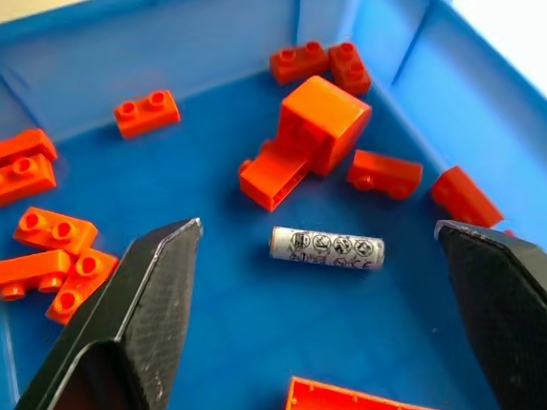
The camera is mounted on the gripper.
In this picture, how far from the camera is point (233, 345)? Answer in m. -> about 0.143 metres
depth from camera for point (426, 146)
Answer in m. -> about 0.188 metres
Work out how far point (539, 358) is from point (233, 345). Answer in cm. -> about 10.4 centimetres
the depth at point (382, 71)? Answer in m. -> about 0.203 metres
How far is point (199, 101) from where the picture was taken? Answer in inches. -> about 7.9 inches
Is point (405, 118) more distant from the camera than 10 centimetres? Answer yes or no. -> yes
